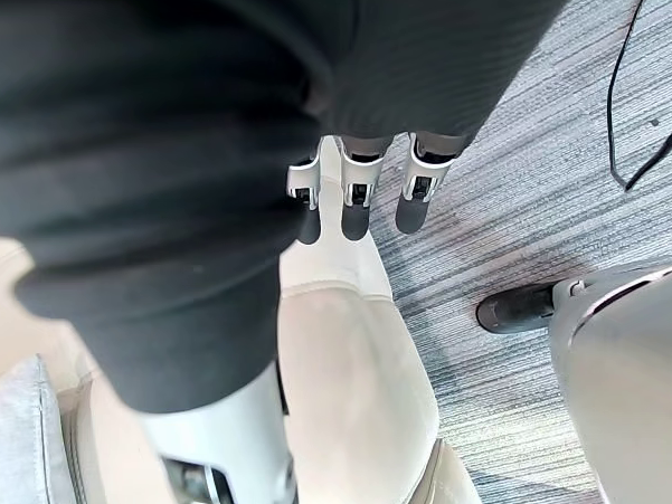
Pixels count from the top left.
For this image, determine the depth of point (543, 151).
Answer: 550 mm.
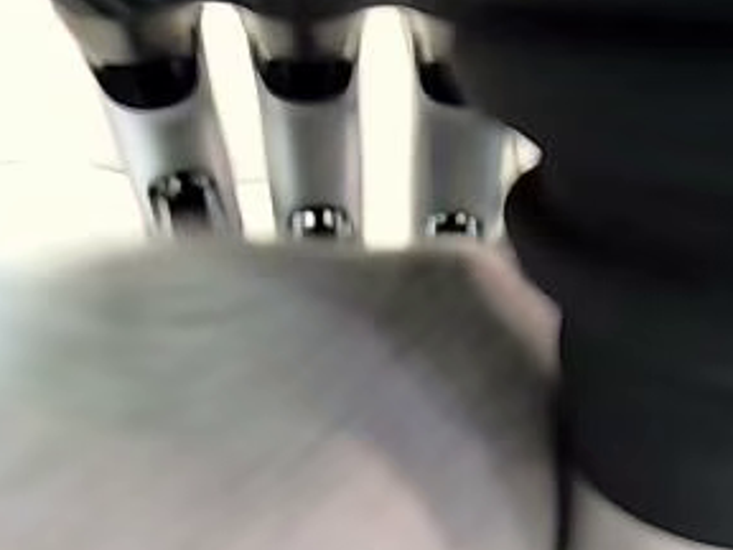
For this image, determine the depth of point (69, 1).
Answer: 97 mm.
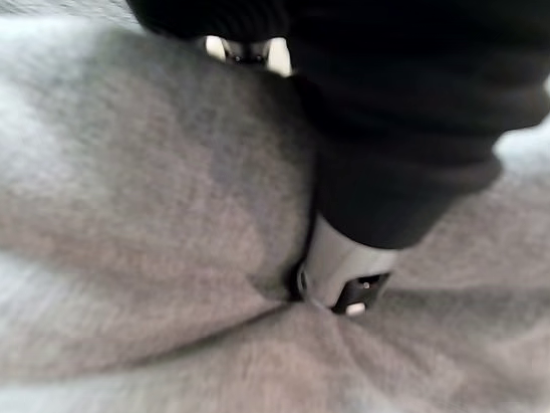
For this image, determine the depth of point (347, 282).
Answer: 87 mm.
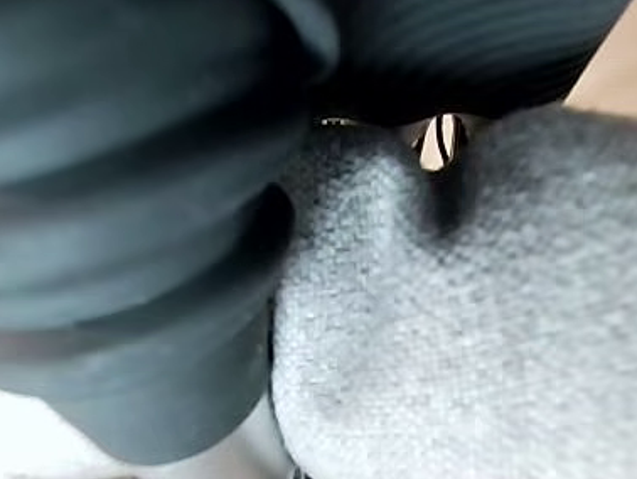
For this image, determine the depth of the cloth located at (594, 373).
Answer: 59 mm.
